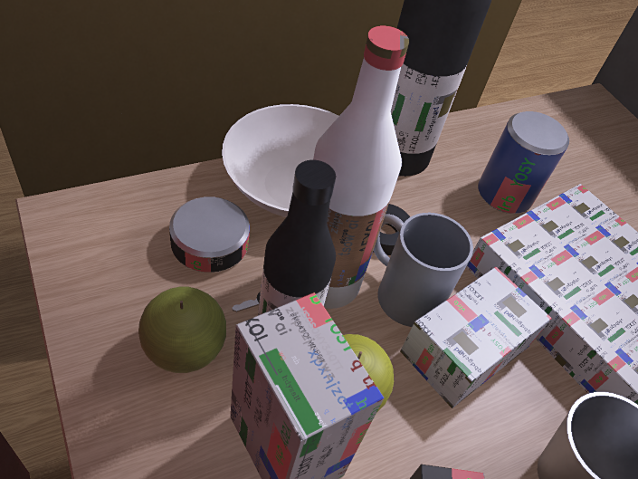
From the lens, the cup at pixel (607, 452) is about fifty-six centimetres away.
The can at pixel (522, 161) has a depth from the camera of seventy-one centimetres.
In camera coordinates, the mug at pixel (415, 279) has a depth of fifty-nine centimetres.
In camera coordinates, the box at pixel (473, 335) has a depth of fifty-eight centimetres.
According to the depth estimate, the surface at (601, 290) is sixty-five centimetres from the camera.
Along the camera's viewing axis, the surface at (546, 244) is sixty-eight centimetres out.
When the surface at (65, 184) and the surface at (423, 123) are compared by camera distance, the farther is the surface at (65, 184).
